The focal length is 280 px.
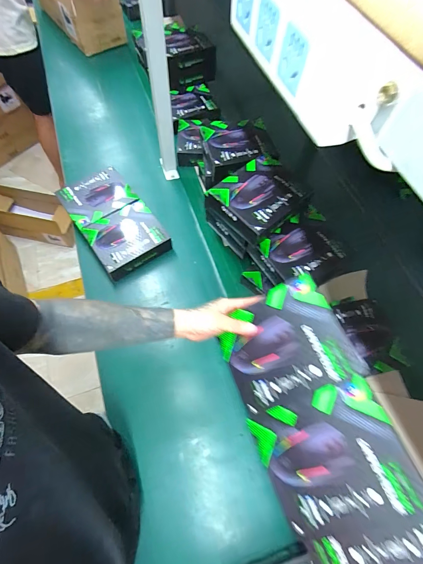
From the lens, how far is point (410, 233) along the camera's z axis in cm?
82.2

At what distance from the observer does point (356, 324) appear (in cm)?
59.8

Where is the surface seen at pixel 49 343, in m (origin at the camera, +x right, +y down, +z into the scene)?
(-0.232, 0.088, 0.400)

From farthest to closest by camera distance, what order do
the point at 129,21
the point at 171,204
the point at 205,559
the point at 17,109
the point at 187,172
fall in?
the point at 17,109 > the point at 129,21 > the point at 187,172 > the point at 171,204 > the point at 205,559

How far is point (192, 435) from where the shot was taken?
0.60 meters

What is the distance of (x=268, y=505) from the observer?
1.756ft

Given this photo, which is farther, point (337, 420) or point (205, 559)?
point (205, 559)

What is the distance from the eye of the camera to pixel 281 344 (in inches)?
16.73

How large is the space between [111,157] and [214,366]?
752 millimetres

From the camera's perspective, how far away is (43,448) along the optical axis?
0.27 m

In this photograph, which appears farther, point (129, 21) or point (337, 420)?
point (129, 21)

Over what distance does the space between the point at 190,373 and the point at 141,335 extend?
0.865 ft

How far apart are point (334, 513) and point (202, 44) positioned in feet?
4.13

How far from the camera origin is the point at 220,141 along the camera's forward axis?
749mm

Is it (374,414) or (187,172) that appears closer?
(374,414)

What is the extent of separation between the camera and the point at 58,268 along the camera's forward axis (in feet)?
5.01

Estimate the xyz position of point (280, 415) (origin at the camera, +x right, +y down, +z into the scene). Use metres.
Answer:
(0.101, 0.196, 0.408)

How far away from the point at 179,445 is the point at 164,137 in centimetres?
84.8

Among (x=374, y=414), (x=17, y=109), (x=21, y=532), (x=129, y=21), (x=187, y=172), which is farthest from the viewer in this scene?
(x=17, y=109)

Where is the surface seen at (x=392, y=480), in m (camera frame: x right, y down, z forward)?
(0.219, 0.240, 0.337)

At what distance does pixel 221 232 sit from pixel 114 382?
45.2 centimetres

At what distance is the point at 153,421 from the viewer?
2.052 feet

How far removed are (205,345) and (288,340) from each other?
0.977ft
